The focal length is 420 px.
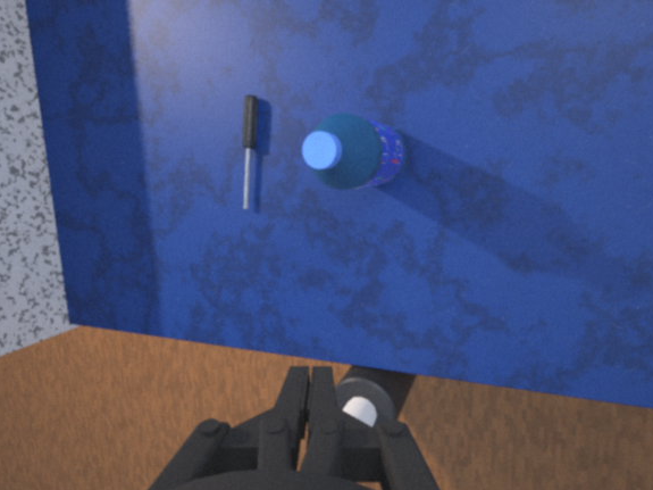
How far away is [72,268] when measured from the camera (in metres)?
0.74

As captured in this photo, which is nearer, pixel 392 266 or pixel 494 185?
pixel 494 185

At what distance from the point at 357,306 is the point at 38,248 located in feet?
1.80

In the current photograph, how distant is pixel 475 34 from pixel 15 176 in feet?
2.29

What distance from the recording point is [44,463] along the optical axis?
2.32m

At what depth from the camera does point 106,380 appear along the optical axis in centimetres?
201.1

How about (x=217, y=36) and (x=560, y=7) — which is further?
(x=217, y=36)

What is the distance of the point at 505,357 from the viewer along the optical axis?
0.48 meters

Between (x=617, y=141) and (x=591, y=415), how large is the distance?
111.1cm

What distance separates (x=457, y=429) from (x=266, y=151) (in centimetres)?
120.4

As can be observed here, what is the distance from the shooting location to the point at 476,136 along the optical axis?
17.69 inches

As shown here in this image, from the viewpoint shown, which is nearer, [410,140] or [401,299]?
[410,140]

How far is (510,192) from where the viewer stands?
17.55 inches

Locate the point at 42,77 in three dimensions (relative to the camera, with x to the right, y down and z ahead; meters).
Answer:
(-0.456, -0.269, 0.690)

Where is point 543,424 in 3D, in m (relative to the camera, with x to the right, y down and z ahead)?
(0.656, 0.542, 1.263)

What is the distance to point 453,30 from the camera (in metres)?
0.44

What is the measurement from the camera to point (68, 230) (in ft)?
2.39
